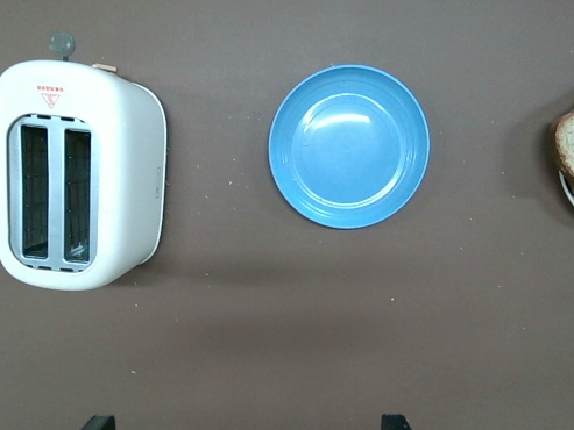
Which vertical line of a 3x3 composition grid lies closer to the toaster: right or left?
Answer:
Left
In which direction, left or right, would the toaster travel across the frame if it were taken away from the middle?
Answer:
Left
